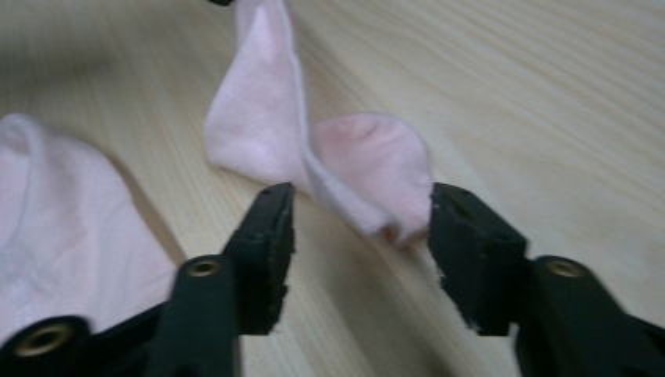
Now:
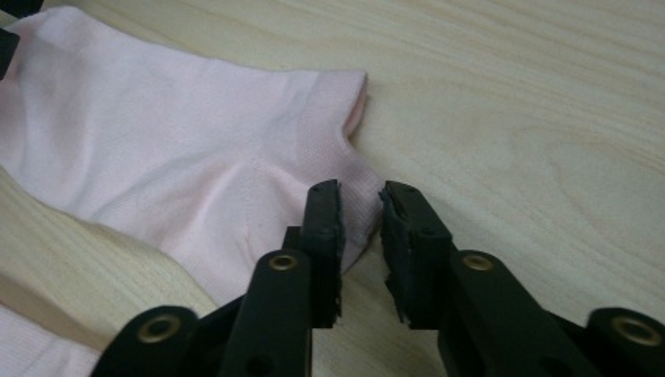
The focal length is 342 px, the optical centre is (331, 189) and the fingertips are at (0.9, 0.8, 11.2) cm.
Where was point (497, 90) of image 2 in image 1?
[647, 199]
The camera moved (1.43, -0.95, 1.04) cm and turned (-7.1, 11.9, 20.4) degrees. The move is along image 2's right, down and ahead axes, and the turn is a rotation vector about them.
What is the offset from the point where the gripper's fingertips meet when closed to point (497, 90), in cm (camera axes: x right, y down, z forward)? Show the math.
In image 1: (647, 199)
Lens distortion: small
Corrected for the turn = (647, 199) rotated by (7.1, -11.9, -20.4) degrees = (521, 73)
Shift in x = 521 - 497 = 24 px
Pixels from centre = 521 - 331 = 190 px
Depth = (focal length × move right - pixels from centre × move ahead) / shift = (342 × 1.43 - 190 × 1.04) / 24 = (489.06 - 197.6) / 24 = 291.46 / 24 = 12.1 cm
Right of the camera = (x - centre x) × depth / focal length = (497 - 331) × 12.1 / 342 = 5.9 cm
Down from the camera = (y - centre y) × depth / focal length = (90 - 189) × 12.1 / 342 = -3.5 cm
Offset = (right, down, depth) - fingertips = (5.9, -3.5, 12.1) - (0.9, 0.8, 11.2) = (5.0, -4.3, 0.9) cm
Would the fingertips close on that exact spot? no
